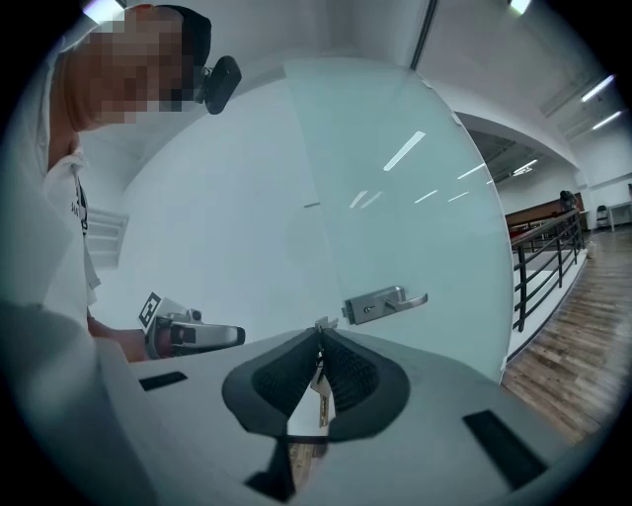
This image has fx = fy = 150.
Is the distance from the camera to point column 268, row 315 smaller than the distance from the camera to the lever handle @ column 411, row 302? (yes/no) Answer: no
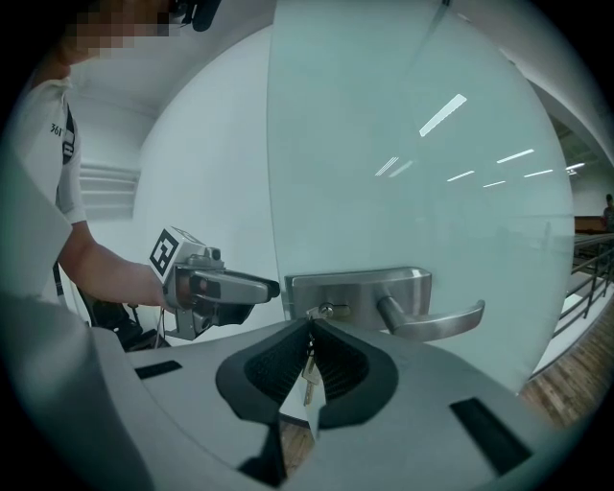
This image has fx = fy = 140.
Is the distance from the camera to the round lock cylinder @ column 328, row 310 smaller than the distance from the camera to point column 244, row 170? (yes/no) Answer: yes
